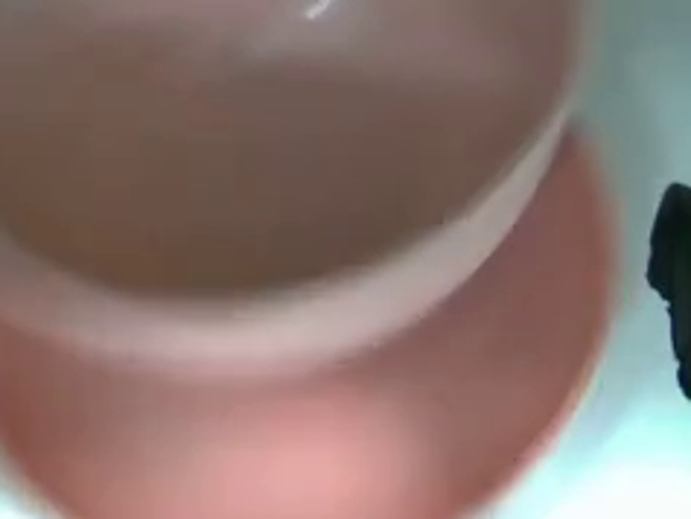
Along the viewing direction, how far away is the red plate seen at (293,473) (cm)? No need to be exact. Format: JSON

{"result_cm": 19}

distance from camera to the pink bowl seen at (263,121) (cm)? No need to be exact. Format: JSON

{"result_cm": 22}

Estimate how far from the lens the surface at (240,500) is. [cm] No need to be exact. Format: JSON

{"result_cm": 19}

